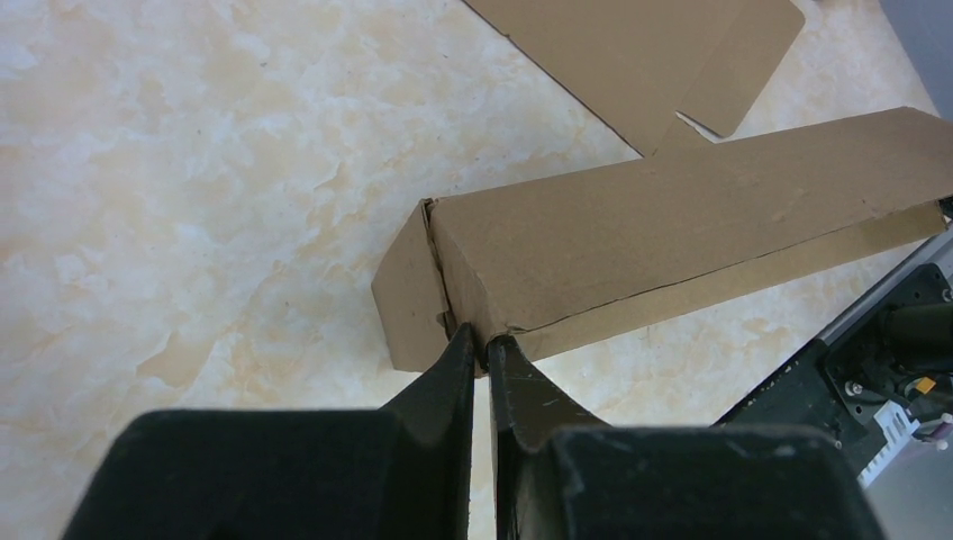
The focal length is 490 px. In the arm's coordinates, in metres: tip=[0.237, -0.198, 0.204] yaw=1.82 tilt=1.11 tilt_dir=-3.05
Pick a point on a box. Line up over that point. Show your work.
Box: at (564, 259)
Going straight down, the gripper lands at: (401, 356)
Offset right in the image ≈ 0.021 m
Offset up in the image ≈ 0.021 m
Image right, in the arm's axes = (cos(yaw), sin(yaw)) = (cos(1.82), sin(1.82)) = (-0.247, 0.969)
Image up, in the arm's axes = (-sin(yaw), cos(yaw)) = (-0.969, -0.247)
Move = offset right * image right + offset up * image up = 0.021 * (-0.247, 0.969) + 0.021 * (-0.969, -0.247) = (-0.026, 0.015) m
Goal = tip + move = (0.237, -0.198) + (-0.026, 0.015) = (0.211, -0.183) m
Distance to move = sqrt((-0.026)^2 + 0.015^2) = 0.030 m
Lined up before the move (within 0.02 m)? 0.030 >= 0.02, so no
